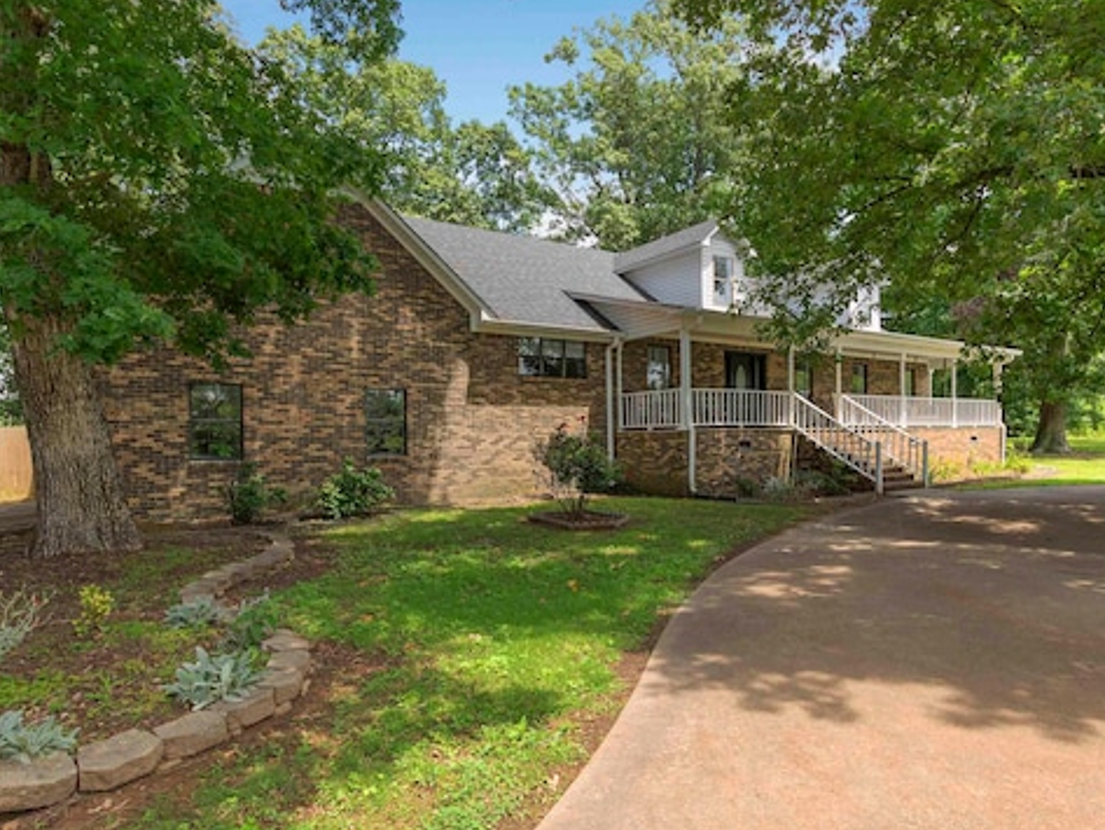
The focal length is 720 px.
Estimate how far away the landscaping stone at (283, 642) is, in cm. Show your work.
Edge pixels: (262, 645), (310, 643)
Physical size ≈ 31.8 cm
Size in pixels = √((310 - 262)² + (645 - 643)²) = 48 px
Depth = focal length × physical size / size in pixels = 720 × 31.8 / 48 = 477.0 cm
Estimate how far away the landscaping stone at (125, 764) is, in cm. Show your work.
Edge pixels: (79, 775), (162, 745)
Physical size ≈ 40.6 cm
Size in pixels = √((162 - 79)² + (775 - 745)²) = 88 px
Depth = focal length × physical size / size in pixels = 720 × 40.6 / 88 = 332.2 cm
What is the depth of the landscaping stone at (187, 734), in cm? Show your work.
Edge pixels: (162, 746), (227, 719)
Physical size ≈ 34.7 cm
Size in pixels = √((227 - 162)² + (746 - 719)²) = 70 px
Depth = focal length × physical size / size in pixels = 720 × 34.7 / 70 = 356.9 cm
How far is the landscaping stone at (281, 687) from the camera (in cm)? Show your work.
Edge pixels: (259, 683), (304, 683)
Physical size ≈ 25.4 cm
Size in pixels = 304 - 259 = 45 px
Depth = focal length × physical size / size in pixels = 720 × 25.4 / 45 = 406.4 cm
